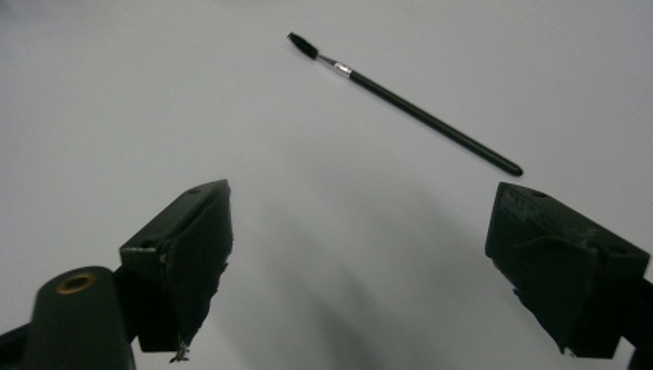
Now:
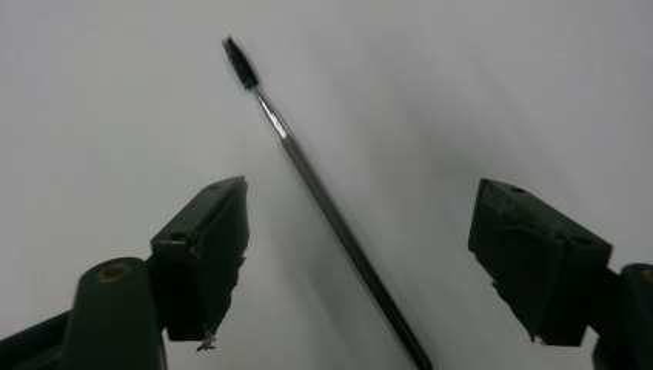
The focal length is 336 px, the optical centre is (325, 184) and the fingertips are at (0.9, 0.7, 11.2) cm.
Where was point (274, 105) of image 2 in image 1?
[335, 59]
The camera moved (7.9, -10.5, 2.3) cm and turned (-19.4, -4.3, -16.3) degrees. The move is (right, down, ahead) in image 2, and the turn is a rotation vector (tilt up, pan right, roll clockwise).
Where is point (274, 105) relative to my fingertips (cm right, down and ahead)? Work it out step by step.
In image 1: (335, 59)
Lens distortion: small
Without the rotation = (335, 59) rotated by (19.4, 4.3, 16.3) degrees = (427, -82)
Parallax in y = -82 - 105 = -187 px
Pixels from centre = -82 - 184 = -266 px
Depth = (focal length * move down - pixels from centre * move ahead) / parallax = (336 * (-10.5) - (-266) * 2.3) / (-187) = (-3528 - (-611.8)) / (-187) = -2916.2 / (-187) = 15.6 cm
Right of the camera = (x - centre x) * depth / focal length = (274 - 325) * 15.6 / 336 = -2.4 cm
Down from the camera = (y - centre y) * depth / focal length = (105 - 184) * 15.6 / 336 = -3.7 cm
From the fingertips = (right, down, depth) - fingertips = (-2.4, -3.7, 15.6) - (0.9, 0.7, 11.2) = (-3.3, -4.4, 4.4) cm
Between the fingers? no
